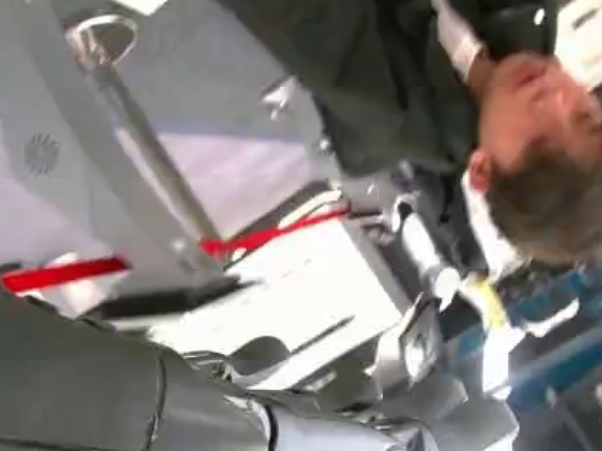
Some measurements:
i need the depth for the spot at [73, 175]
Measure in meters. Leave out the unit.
1.44
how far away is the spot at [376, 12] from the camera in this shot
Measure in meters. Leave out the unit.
0.66
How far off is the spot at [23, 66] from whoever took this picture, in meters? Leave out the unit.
1.44
